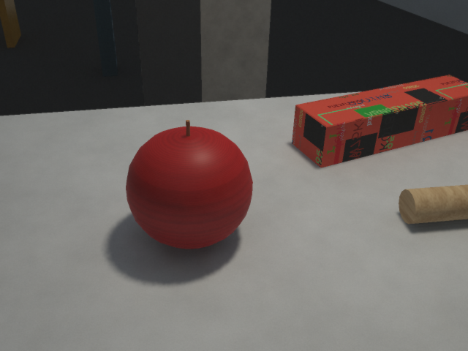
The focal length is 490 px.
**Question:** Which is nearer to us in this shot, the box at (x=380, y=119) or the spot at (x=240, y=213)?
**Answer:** the spot at (x=240, y=213)

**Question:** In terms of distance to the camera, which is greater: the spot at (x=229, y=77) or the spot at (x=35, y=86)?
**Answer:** the spot at (x=35, y=86)

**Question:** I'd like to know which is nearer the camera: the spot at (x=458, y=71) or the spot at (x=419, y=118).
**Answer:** the spot at (x=419, y=118)

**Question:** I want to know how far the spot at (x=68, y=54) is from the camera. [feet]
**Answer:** 10.1 feet

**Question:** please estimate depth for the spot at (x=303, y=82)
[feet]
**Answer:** 9.0 feet

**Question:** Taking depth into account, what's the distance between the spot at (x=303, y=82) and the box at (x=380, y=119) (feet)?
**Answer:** 7.9 feet

